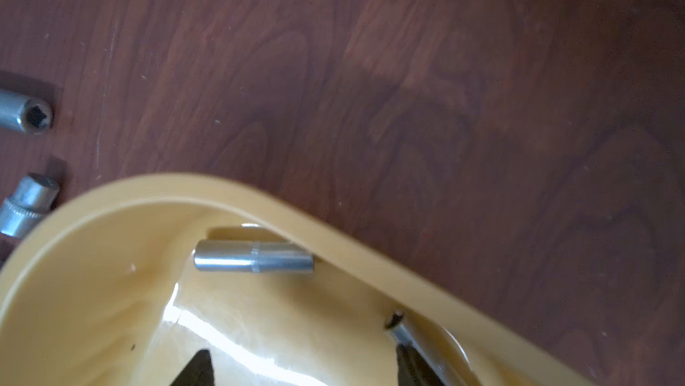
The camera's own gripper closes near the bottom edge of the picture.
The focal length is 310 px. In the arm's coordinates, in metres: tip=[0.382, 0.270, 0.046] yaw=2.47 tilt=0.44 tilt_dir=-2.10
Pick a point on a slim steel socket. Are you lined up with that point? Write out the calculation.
Slim steel socket: at (6, 109)
Where the gripper would land: (318, 326)
Gap right in the picture ≈ -0.122 m
Gap up in the picture ≈ 0.079 m
Picture right, in the arm's axes = (cos(yaw), sin(yaw)) = (cos(2.47), sin(2.47)) = (-0.783, 0.622)
Picture up, in the arm's axes = (-sin(yaw), cos(yaw)) = (-0.622, -0.783)
Move = gap right * picture right + gap up * picture up = -0.122 * (-0.783, 0.622) + 0.079 * (-0.622, -0.783) = (0.046, -0.138) m
Target = tip + move = (0.382, 0.270) + (0.046, -0.138) = (0.428, 0.132) m
Length of the move = sqrt(0.046^2 + (-0.138)^2) = 0.145 m
Lined up (within 0.02 m)? 0.145 >= 0.02, so no
